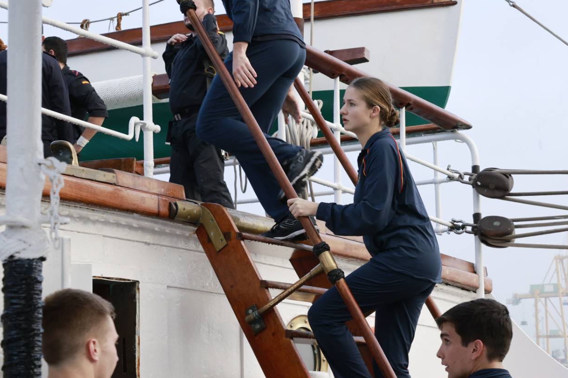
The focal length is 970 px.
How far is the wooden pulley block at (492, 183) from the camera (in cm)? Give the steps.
Endpoints: (471, 183), (513, 183)
True size ≈ 29.1 cm
Size in the image = 513 − 471 = 42 px
Distance = focal length × true size / size in the image = 970 × 29.1 / 42 = 672.1 cm
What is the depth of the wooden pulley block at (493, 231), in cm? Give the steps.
Endpoints: (476, 231), (514, 231)
True size ≈ 26.4 cm
Size in the image = 514 − 476 = 38 px
Distance = focal length × true size / size in the image = 970 × 26.4 / 38 = 673.9 cm
